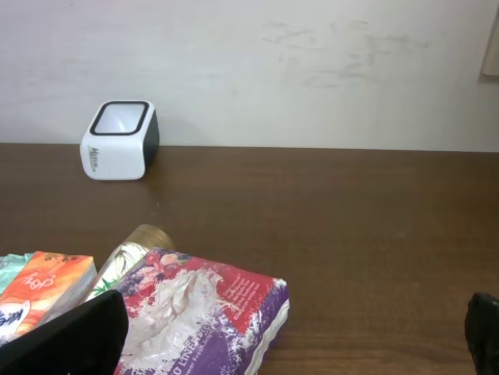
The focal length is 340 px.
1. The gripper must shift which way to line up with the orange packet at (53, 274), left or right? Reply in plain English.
Hmm, left.
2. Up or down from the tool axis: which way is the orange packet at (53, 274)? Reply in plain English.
Go down.
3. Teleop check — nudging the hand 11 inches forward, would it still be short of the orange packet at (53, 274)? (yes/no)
no
